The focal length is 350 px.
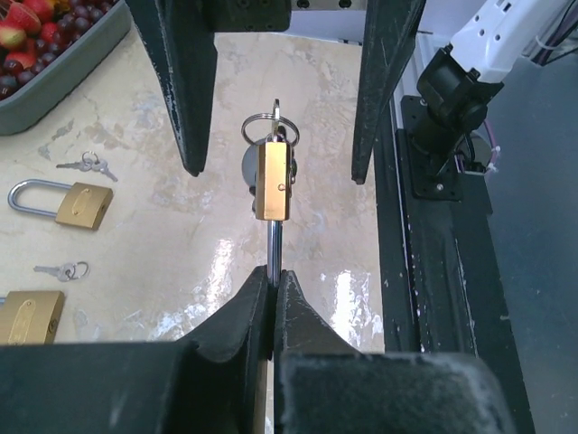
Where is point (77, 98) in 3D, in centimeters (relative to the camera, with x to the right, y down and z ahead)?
(-32.3, -18.0, 51.6)

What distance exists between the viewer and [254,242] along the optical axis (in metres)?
0.434

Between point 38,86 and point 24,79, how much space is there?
23 mm

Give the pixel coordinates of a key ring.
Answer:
[262,127]

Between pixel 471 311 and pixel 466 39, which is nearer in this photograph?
pixel 466 39

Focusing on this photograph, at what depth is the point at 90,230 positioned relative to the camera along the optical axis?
41.7 centimetres

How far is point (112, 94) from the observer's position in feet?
1.729

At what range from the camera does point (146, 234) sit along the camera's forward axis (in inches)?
16.67

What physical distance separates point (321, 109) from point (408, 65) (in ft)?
0.677

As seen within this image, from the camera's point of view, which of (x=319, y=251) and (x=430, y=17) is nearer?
(x=319, y=251)

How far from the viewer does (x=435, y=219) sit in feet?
1.553

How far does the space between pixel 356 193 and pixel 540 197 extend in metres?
0.274

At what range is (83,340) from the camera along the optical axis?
359 millimetres

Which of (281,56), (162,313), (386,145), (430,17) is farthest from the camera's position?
(430,17)

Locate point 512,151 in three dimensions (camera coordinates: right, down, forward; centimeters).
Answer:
(34.2, -10.7, 54.8)

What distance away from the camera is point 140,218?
43.3cm

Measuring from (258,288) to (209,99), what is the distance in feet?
0.323

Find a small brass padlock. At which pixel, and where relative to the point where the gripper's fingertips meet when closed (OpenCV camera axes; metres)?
(273, 181), offset (0.001, -0.038, -0.027)

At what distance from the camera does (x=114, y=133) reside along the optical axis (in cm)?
49.2
